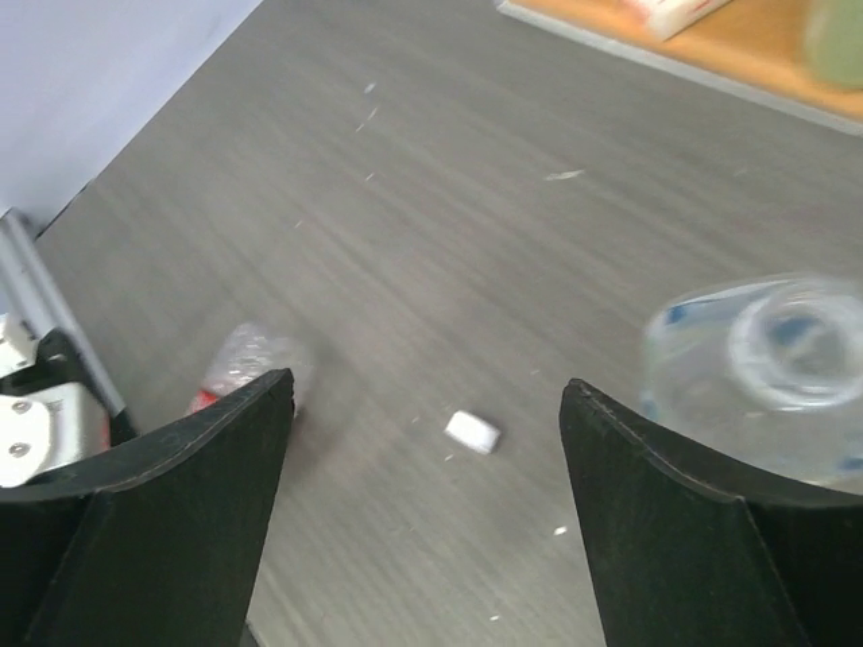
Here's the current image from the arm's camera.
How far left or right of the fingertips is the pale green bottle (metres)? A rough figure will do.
0.23 metres right
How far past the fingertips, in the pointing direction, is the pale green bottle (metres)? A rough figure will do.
0.24 metres
